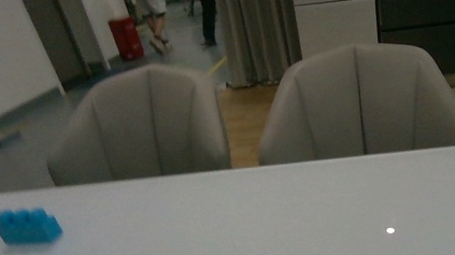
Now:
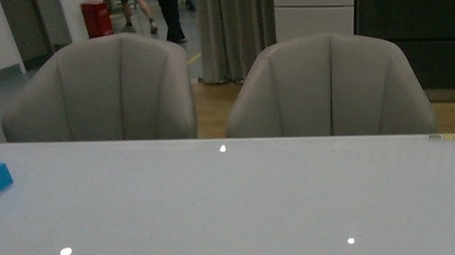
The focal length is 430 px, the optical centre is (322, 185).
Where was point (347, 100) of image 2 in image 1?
[378, 114]
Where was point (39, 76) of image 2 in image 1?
[76, 116]
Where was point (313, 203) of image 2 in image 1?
[352, 235]
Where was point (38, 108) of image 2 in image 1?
[78, 148]
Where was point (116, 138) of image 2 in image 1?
[153, 169]
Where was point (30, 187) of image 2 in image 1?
[79, 235]
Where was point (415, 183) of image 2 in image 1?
out of view
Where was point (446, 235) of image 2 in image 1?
out of view
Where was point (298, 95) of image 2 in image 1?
[327, 113]
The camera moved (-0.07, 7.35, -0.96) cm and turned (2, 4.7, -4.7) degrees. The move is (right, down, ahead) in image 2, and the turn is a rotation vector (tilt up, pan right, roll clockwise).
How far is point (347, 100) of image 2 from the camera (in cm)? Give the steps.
Same point in image 1: (378, 114)
Lens distortion: small
Without the rotation = (378, 114) rotated by (-2, -4.7, 4.7) degrees = (347, 133)
Parallax in y = 133 − 100 = 33 px
Pixels from centre = 133 − 185 = -52 px
Depth = (focal length × move down − pixels from centre × move ahead) ÷ parallax = (430 × 7.35 − (-52) × (-0.96)) ÷ 33 = (3160.5 − 49.92) ÷ 33 = 3110.58 ÷ 33 = 94.3 cm
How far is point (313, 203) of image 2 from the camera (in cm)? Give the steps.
Same point in image 1: (352, 235)
Lens distortion: small
Without the rotation = (352, 235) rotated by (-2, -4.7, 4.7) degrees = (312, 251)
Parallax in y = 251 − 203 = 48 px
Pixels from centre = 251 − 185 = 66 px
Depth = (focal length × move down − pixels from centre × move ahead) ÷ parallax = (430 × 7.35 − 66 × (-0.96)) ÷ 48 = (3160.5 − (-63.36)) ÷ 48 = 3223.86 ÷ 48 = 67.2 cm
